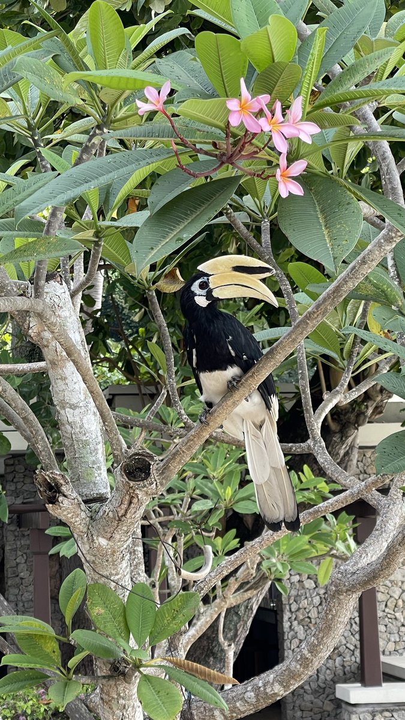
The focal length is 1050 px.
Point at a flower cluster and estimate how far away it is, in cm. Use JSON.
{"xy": [253, 126], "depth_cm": 164.9}
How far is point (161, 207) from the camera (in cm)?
179.5
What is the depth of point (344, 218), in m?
1.752
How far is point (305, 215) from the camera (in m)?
1.773
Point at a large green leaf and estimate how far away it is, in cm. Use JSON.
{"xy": [88, 179], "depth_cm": 175.6}
